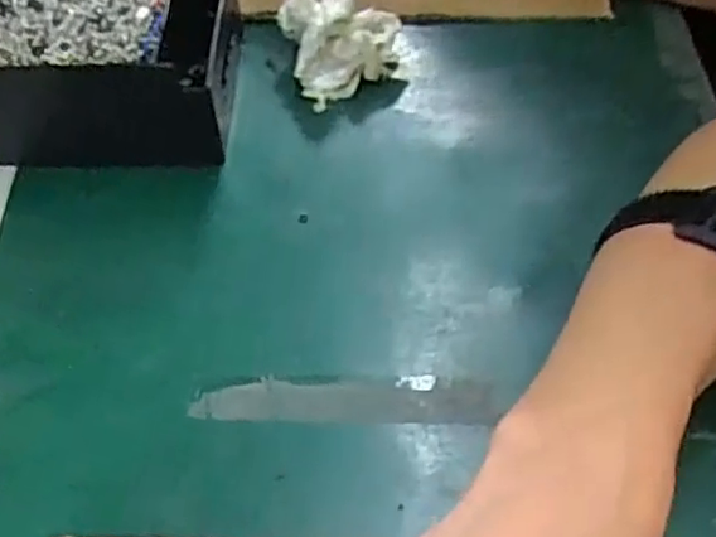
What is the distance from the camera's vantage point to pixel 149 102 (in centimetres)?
40.8

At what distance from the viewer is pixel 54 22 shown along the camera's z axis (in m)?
0.425

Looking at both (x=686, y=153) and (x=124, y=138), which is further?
(x=124, y=138)

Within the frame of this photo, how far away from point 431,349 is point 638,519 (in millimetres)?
157

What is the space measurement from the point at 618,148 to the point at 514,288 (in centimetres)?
11.5

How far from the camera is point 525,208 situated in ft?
1.414

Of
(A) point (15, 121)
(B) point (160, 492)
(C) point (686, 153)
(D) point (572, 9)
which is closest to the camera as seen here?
(B) point (160, 492)

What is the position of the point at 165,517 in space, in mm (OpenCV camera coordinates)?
(-82, 106, 334)

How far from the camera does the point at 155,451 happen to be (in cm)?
35.0

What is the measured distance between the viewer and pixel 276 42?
0.498 meters

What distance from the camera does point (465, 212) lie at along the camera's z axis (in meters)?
0.425

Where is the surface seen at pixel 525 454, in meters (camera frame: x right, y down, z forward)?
(0.050, 0.056, 0.245)

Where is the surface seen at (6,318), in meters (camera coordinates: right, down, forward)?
(-0.177, 0.025, 0.392)

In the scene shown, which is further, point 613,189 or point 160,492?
point 613,189

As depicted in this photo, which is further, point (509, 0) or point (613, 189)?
point (509, 0)

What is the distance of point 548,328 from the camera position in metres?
0.384

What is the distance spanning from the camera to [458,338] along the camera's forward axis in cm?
38.0

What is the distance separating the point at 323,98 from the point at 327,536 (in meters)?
0.257

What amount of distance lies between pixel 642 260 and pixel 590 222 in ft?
0.397

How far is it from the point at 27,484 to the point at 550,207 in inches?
11.45

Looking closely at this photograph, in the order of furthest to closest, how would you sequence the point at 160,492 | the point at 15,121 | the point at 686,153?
the point at 15,121, the point at 686,153, the point at 160,492

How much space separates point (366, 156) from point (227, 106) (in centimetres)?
8.2

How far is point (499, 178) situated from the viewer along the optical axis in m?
0.445
